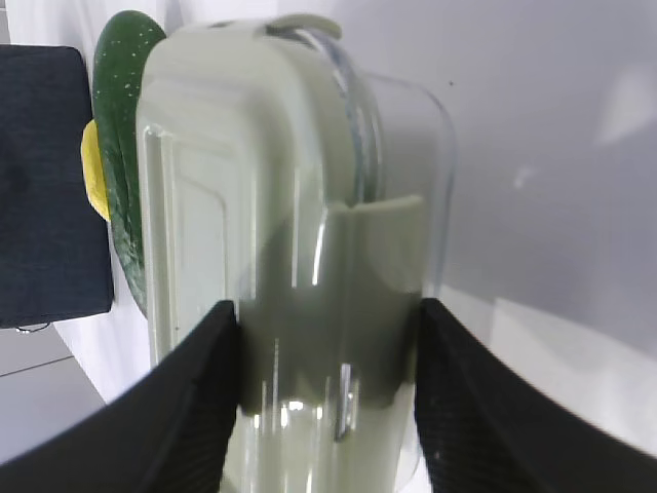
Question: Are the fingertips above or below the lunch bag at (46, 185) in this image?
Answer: below

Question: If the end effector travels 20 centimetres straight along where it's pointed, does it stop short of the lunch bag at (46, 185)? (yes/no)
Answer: yes

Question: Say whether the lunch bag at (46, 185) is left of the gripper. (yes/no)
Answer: yes

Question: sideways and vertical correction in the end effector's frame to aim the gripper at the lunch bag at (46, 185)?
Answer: left: 22.0 centimetres / down: 6.5 centimetres

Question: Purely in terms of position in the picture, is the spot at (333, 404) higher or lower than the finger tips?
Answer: lower

